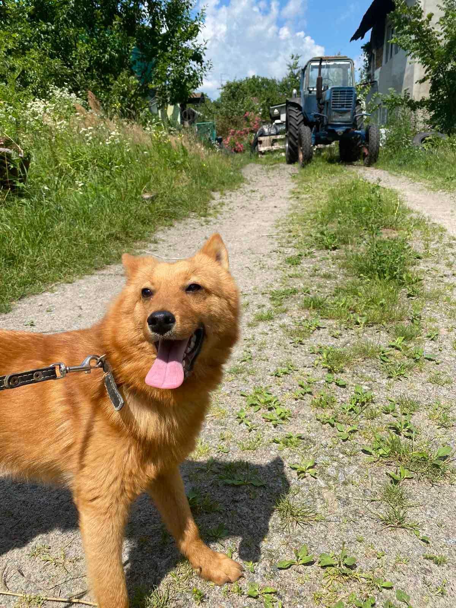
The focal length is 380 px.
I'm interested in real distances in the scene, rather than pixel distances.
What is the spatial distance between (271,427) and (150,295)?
1451 mm

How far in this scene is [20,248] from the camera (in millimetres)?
5191

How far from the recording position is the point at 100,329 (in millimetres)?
1853

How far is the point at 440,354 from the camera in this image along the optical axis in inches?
130

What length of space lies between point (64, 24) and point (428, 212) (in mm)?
12069

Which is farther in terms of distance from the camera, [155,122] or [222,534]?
[155,122]

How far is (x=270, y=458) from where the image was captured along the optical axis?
2.49m

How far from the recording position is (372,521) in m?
2.02

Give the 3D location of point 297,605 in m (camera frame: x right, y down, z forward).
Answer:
(0.31, 1.35, 1.68)

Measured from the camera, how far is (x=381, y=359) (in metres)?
3.30

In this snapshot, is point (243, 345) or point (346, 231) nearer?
point (243, 345)

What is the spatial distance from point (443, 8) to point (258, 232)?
12.5 m

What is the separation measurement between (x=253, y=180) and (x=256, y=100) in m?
23.5

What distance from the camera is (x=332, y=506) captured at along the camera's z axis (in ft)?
6.96

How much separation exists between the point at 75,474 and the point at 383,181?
33.9 ft

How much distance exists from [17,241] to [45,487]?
3.88 metres

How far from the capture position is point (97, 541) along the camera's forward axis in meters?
1.55

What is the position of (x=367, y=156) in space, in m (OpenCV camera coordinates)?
(4.66, -4.91, 12.57)

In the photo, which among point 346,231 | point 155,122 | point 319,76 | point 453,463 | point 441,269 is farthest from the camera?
point 319,76

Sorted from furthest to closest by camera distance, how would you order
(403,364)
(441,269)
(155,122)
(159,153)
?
(155,122) > (159,153) > (441,269) > (403,364)

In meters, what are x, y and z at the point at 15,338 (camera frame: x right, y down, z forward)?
(-1.11, 0.18, 1.96)

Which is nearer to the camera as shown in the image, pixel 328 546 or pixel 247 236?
pixel 328 546

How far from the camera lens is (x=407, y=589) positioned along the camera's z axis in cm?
170
